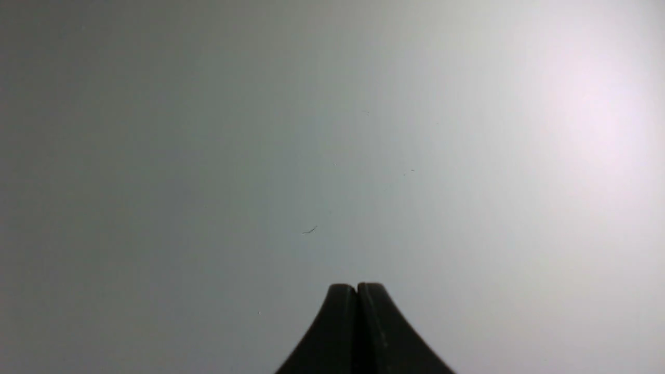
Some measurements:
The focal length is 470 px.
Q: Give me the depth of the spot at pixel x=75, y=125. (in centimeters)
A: Roughly 52.6 centimetres.
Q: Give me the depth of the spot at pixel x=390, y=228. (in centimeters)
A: Roughly 51.8 centimetres.
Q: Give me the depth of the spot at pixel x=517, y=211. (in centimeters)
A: Roughly 52.5 centimetres.
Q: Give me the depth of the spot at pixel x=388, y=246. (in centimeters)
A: Roughly 51.6 centimetres.
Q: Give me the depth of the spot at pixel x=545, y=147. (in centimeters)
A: Roughly 53.5 centimetres.
